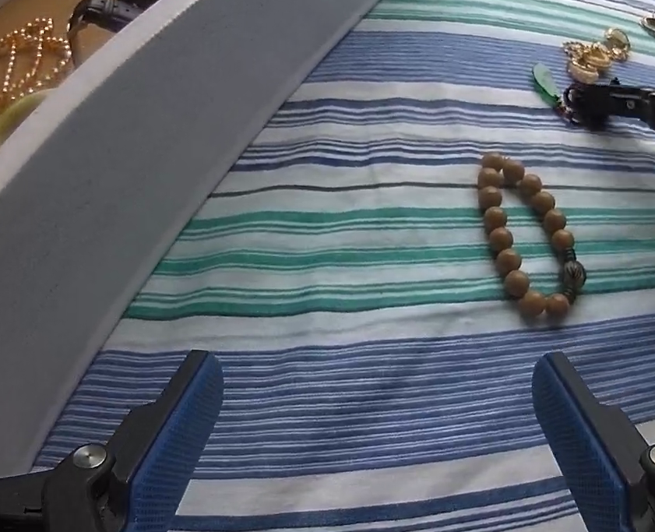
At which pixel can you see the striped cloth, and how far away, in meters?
[379,184], 0.229 meters

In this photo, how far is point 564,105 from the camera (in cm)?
26.1

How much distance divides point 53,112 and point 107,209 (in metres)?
0.045

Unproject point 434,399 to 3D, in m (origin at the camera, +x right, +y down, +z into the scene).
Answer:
(0.042, 0.054, 0.186)

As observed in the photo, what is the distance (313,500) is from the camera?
0.546 ft

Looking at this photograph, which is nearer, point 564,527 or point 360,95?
point 564,527

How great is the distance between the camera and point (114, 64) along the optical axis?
0.419 feet

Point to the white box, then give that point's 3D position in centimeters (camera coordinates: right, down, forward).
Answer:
(146, 153), at (-6.7, -4.0, 16.3)

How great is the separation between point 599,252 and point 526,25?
0.625 ft

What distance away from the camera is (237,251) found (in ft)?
0.694

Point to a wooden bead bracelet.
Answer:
(527,234)

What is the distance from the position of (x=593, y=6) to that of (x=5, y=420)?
47.7 cm

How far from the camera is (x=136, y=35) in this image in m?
0.134

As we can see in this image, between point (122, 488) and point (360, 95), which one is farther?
point (360, 95)

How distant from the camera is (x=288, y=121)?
24.8 cm

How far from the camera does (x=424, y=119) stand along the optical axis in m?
0.250

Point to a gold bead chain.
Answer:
(13,67)

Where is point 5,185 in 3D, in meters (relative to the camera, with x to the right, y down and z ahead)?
(-0.088, -0.020, 0.108)

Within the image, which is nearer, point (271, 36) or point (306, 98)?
point (271, 36)

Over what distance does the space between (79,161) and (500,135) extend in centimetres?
21.1

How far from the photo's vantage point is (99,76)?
125 millimetres
